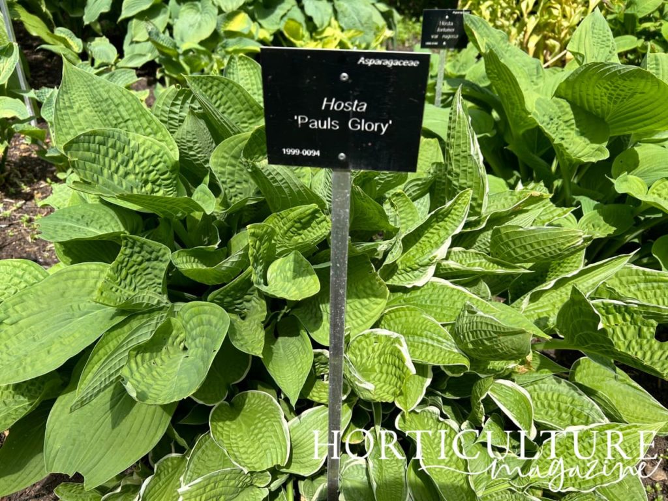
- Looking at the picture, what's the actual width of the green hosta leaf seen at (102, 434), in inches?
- Approx. 5 in
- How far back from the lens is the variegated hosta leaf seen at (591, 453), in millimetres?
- Approx. 807 mm
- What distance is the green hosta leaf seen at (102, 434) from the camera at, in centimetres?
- Approx. 77 cm
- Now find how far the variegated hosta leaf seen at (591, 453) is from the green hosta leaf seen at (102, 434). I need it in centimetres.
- Approx. 51 cm
